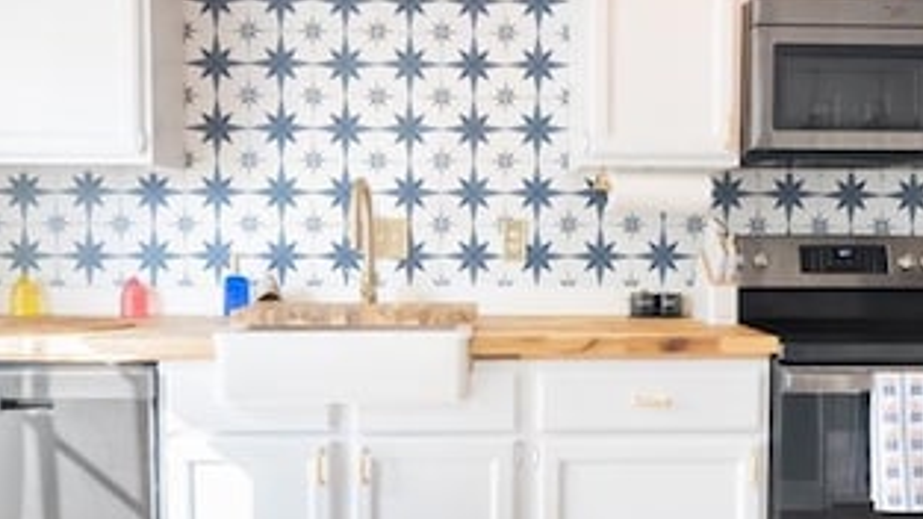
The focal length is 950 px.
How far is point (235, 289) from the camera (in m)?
2.91
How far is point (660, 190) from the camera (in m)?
2.71
